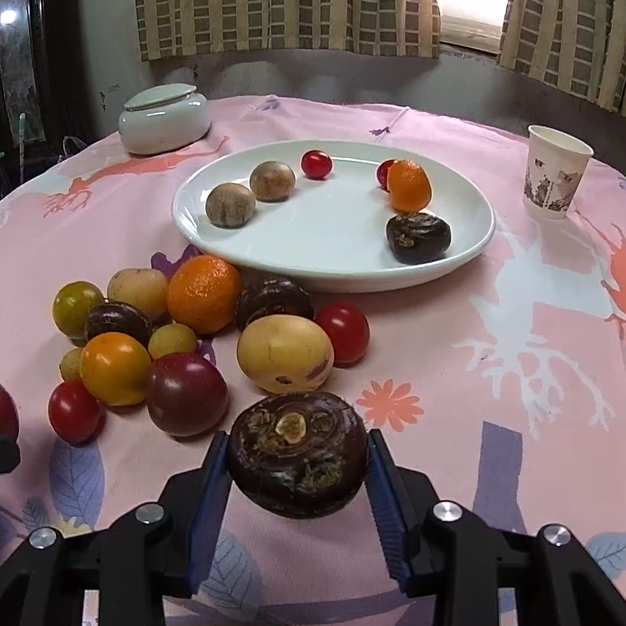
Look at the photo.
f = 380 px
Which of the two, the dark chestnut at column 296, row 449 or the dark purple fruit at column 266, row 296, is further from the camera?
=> The dark purple fruit
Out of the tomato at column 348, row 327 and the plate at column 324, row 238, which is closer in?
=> The tomato
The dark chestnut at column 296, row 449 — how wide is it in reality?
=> Approximately 4.1 centimetres
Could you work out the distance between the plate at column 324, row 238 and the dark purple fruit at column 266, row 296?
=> Approximately 11.0 centimetres
